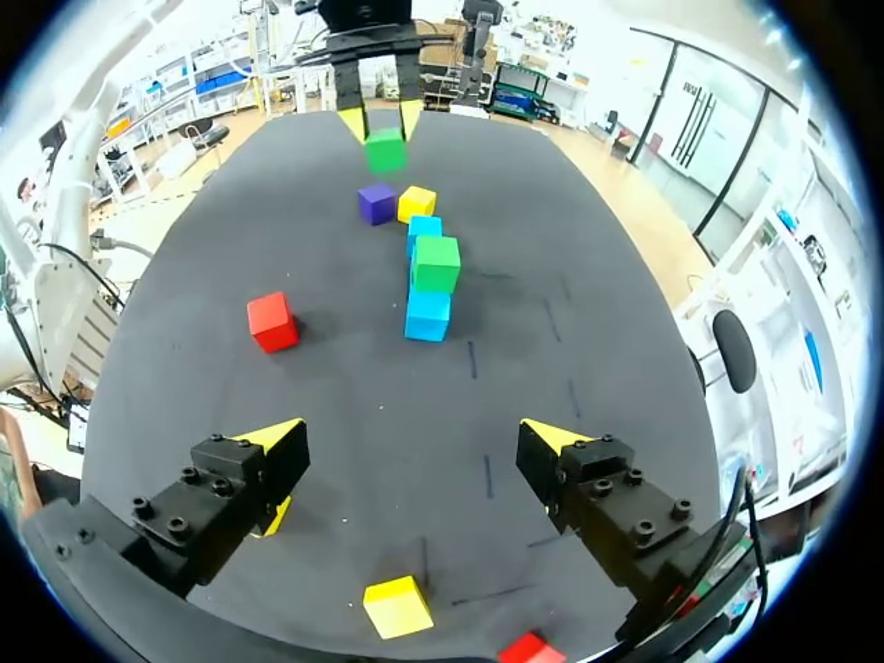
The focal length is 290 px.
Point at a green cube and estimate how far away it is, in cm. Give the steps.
Pixel: (434, 263)
Edge pixels: (435, 236), (435, 292)
Size in pixels = 292 - 236 = 56 px
Physical size ~ 4.0 cm
Depth = focal length * physical size / size in pixels = 290 * 4.0 / 56 = 20.7 cm
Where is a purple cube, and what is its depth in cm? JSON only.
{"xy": [379, 196], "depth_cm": 27.8}
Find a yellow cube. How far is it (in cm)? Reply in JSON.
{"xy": [419, 200], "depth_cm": 27.8}
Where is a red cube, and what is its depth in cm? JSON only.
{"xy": [271, 321], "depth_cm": 18.6}
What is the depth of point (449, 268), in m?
0.192
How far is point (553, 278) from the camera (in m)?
0.281
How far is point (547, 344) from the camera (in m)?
0.236
